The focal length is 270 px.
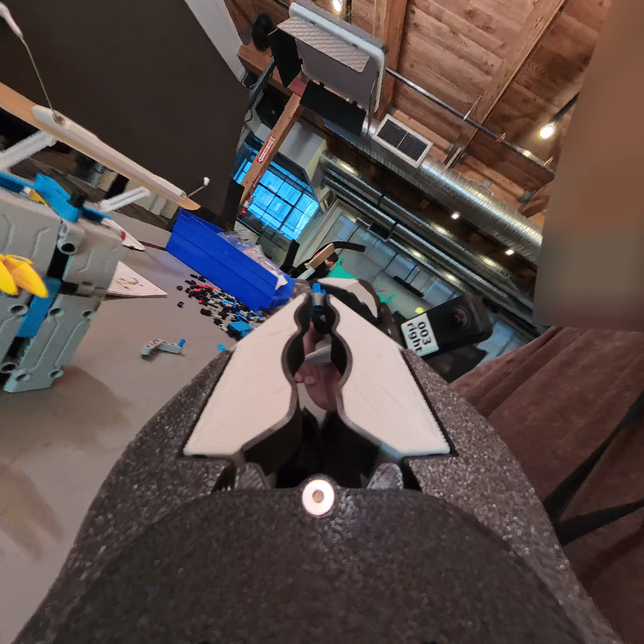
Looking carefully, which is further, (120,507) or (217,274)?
(217,274)

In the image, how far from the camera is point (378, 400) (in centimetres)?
7.6

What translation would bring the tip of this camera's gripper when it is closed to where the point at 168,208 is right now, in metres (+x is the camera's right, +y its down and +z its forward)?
(-2.441, -1.783, 4.136)

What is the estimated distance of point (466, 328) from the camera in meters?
0.240

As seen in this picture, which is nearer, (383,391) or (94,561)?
(94,561)

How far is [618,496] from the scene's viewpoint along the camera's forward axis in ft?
0.572

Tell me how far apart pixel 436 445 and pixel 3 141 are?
2.998 m

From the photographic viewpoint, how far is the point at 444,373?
56.57 inches

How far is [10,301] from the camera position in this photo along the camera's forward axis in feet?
0.451

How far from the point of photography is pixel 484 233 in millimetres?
4866

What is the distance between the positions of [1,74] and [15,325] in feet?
1.140

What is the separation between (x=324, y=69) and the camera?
0.786m

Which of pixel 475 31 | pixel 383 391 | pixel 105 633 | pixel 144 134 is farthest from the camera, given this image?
pixel 475 31

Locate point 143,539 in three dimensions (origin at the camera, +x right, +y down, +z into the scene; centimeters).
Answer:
(-3.0, 3.7, 4.6)

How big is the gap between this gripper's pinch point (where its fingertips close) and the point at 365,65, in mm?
774

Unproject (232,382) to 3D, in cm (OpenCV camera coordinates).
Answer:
(-2.7, 1.8, 8.2)

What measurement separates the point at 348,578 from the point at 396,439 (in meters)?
0.030

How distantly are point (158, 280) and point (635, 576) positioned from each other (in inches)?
23.07

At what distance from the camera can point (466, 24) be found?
247.8 centimetres

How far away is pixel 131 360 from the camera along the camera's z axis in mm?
252

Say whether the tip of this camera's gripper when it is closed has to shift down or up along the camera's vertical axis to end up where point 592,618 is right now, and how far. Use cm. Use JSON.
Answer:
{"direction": "down", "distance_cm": 6.0}

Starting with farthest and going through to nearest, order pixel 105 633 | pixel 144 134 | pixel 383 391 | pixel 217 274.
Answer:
pixel 217 274 → pixel 144 134 → pixel 383 391 → pixel 105 633

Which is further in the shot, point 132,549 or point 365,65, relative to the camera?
point 365,65

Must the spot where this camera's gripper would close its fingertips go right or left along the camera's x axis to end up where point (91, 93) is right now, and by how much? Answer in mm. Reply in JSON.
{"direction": "left", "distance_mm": 304}

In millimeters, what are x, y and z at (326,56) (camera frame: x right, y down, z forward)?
(11, -722, 736)

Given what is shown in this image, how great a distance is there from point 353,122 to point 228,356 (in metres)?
1.031

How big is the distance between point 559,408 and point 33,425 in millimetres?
392
